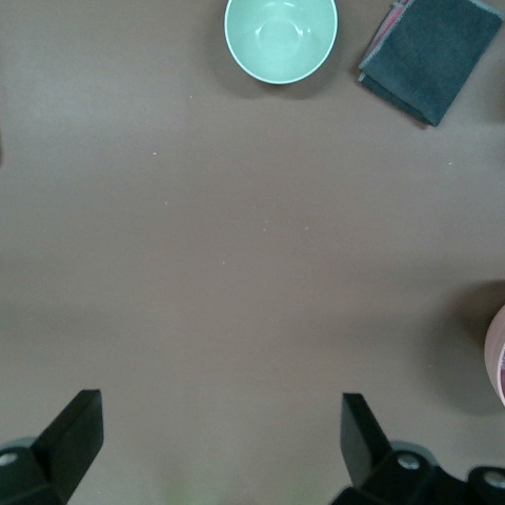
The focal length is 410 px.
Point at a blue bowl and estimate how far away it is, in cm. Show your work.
Pixel: (281, 39)
Edges: (227, 42), (334, 42)
Size in the image = 334 - 227 = 107 px
Physical size ≈ 12.0 cm
Distance = focal length · physical size / size in the image = 410 · 12.0 / 107 = 46.0 cm
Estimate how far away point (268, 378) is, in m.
0.581
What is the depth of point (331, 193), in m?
0.524
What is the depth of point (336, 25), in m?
0.451
